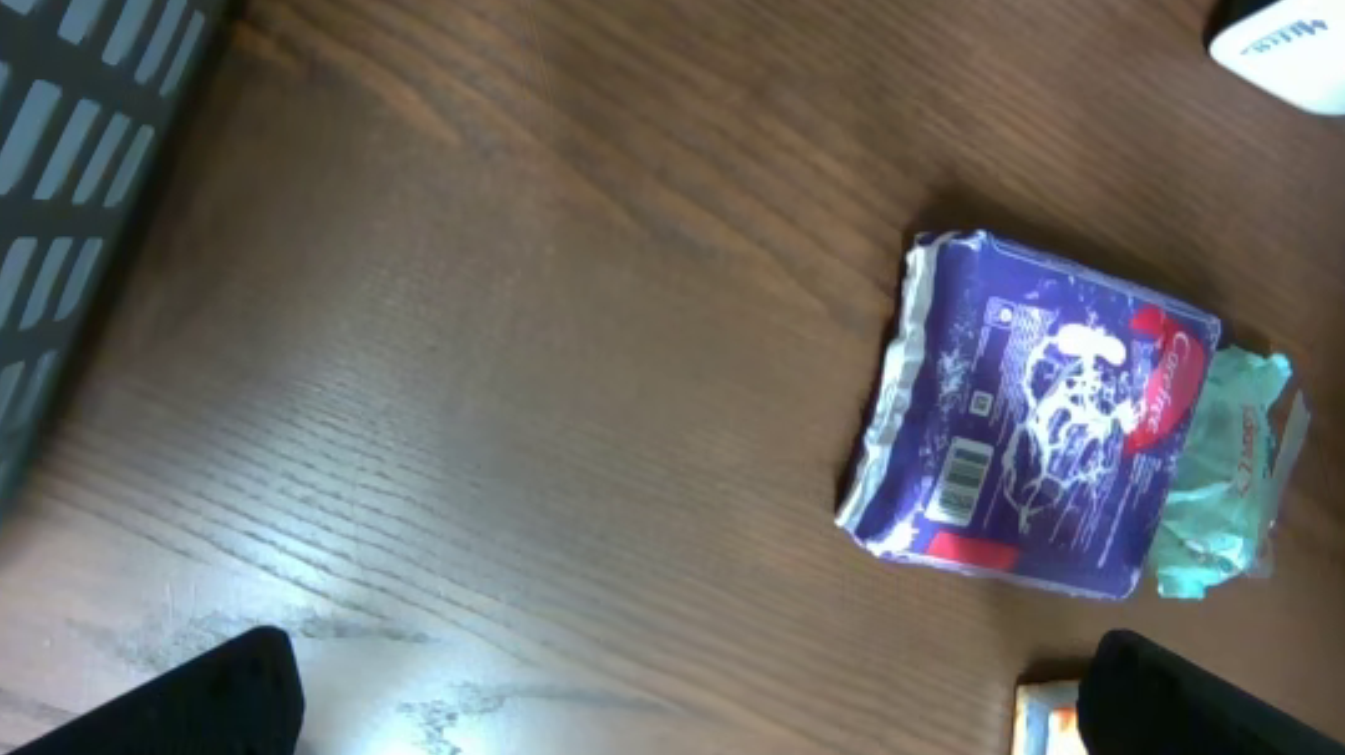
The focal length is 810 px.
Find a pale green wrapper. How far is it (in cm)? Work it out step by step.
Location: (1229, 477)
Edges: (1196, 599), (1267, 355)
Apparent size = √((1267 − 1196)² + (599 − 355)²) = 254 px
Actual size ≈ 11.6 cm
Depth = focal length × actual size / apparent size = 810 × 11.6 / 254 = 37.0 cm
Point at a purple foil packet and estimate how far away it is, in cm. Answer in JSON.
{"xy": [1029, 427], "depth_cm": 30.4}
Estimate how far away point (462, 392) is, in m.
0.314
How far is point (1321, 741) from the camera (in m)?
0.067
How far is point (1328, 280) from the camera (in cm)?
40.0
